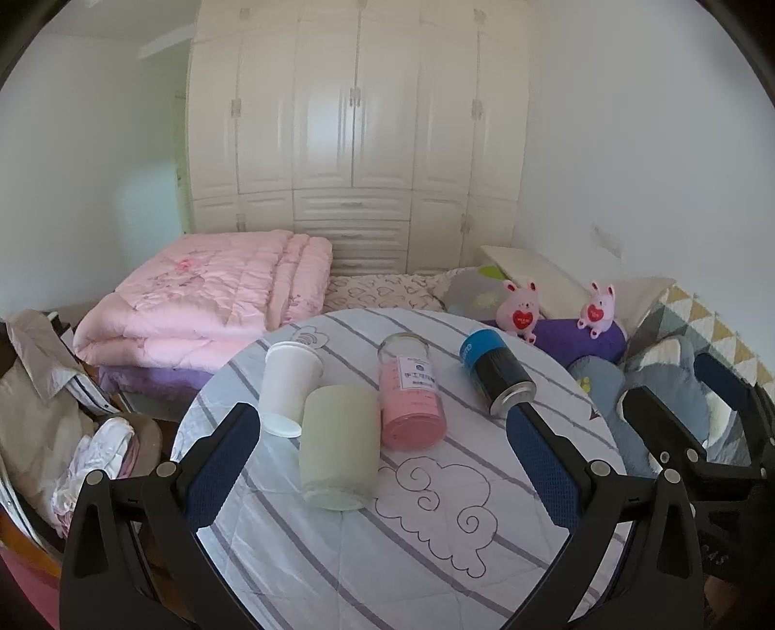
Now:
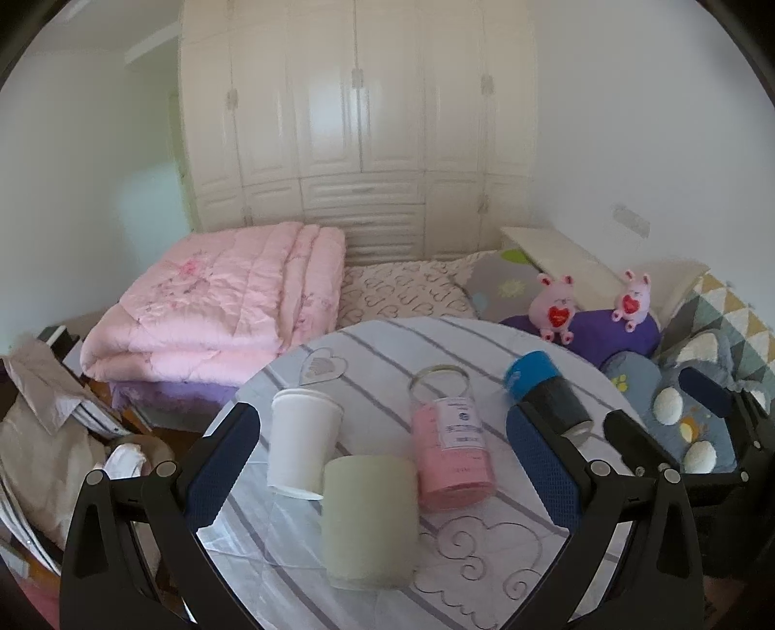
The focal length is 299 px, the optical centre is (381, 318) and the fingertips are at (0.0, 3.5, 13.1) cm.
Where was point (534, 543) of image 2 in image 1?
[484, 484]
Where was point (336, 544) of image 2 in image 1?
[310, 455]
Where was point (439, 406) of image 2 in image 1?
[400, 360]
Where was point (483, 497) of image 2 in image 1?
[437, 441]
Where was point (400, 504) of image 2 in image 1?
[365, 428]
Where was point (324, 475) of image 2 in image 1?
[304, 408]
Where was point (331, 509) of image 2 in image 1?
[307, 429]
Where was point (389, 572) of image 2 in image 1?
[353, 476]
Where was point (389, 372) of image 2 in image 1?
[364, 348]
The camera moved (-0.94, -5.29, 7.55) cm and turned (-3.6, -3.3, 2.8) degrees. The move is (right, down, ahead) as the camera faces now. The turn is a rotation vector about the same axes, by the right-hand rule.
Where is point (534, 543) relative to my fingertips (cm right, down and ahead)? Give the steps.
Same point in image 1: (484, 484)
Lens distortion: too large to triangulate
Estimated depth ≈ 18.1 cm
Right of the camera ≈ 13.6 cm
Down from the camera ≈ 19.8 cm
Offset = (right, down, depth) - fingertips = (13.6, 19.8, 18.1) - (0.0, 3.5, 13.1) = (13.6, 16.3, 5.0) cm
Is that point where the fingertips would close? no
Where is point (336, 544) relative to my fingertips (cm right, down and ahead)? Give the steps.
Same point in image 1: (310, 455)
Lens distortion: too large to triangulate
Estimated depth ≈ 15.9 cm
Right of the camera ≈ -3.0 cm
Down from the camera ≈ 15.4 cm
Offset = (right, down, depth) - fingertips = (-3.0, 15.4, 15.9) - (0.0, 3.5, 13.1) = (-3.0, 11.9, 2.8) cm
Is that point where the fingertips would close? no
